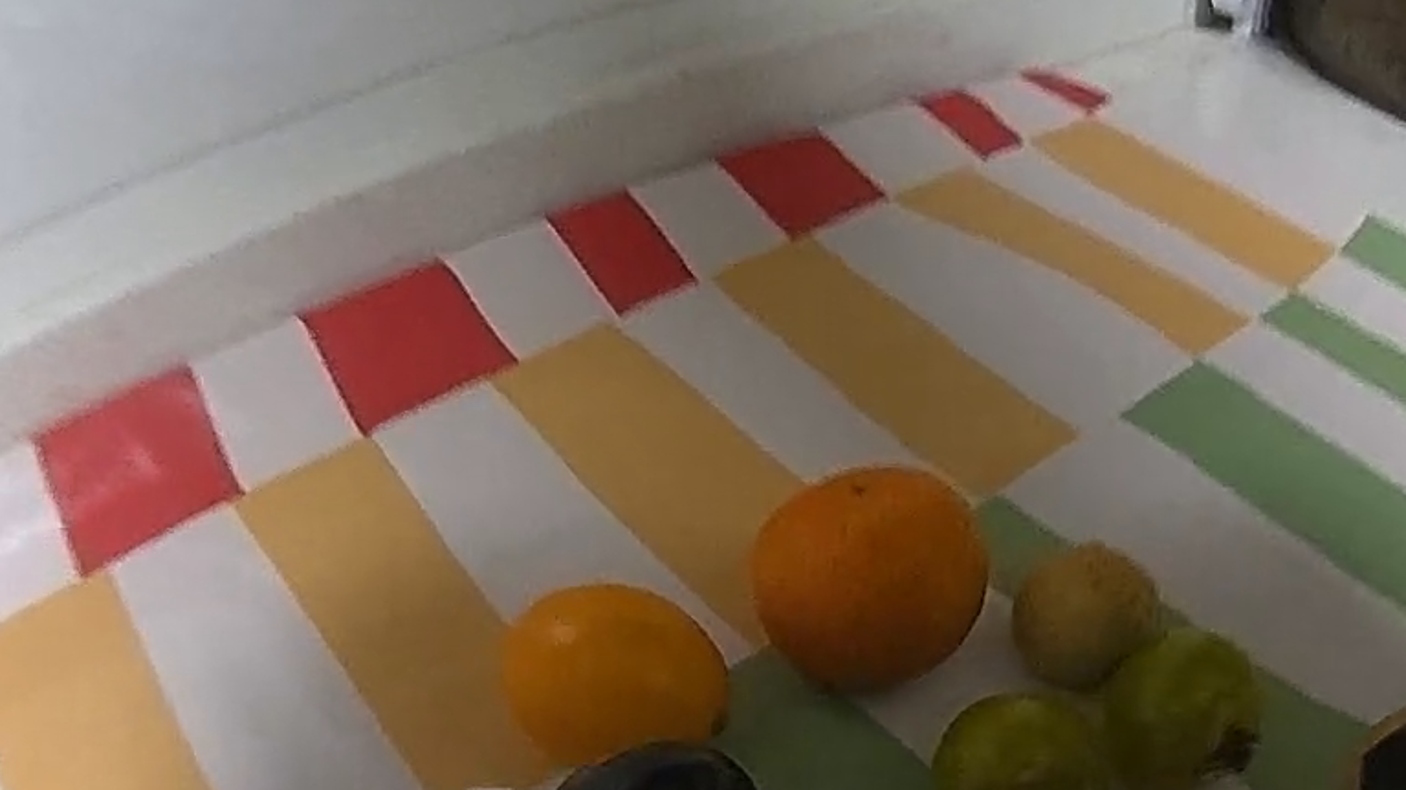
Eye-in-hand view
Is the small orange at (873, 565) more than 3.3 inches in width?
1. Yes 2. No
2
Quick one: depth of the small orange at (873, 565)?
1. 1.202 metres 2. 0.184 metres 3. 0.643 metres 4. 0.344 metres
2
